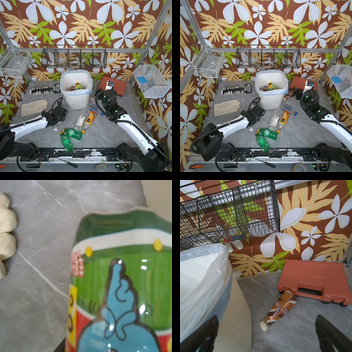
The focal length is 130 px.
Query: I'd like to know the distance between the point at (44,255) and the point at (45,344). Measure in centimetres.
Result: The distance is about 11.2 cm.
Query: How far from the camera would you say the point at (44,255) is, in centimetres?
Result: The depth is 20.7 cm.
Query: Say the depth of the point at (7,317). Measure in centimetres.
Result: That's 20.6 cm.
